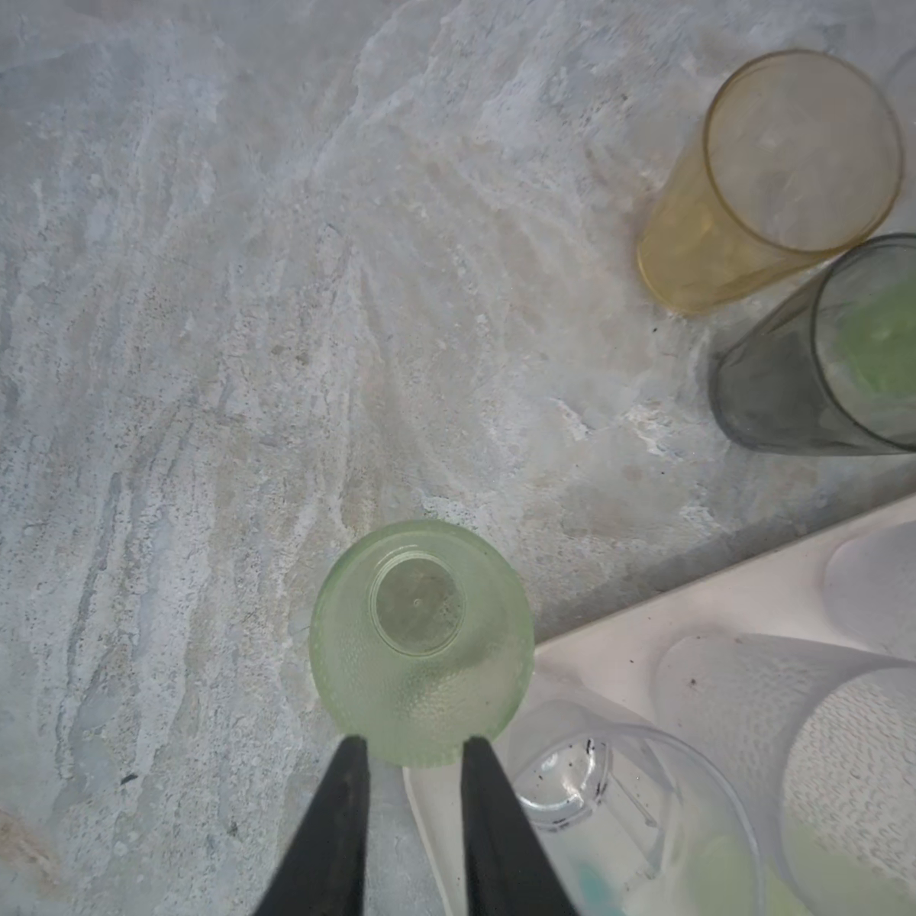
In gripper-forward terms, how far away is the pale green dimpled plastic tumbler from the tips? 2.6 inches
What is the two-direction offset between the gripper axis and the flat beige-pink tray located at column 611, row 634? 3.7 inches right / 3.4 inches down
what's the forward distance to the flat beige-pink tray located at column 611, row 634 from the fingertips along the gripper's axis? 4.8 inches
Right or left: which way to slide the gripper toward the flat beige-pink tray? Right
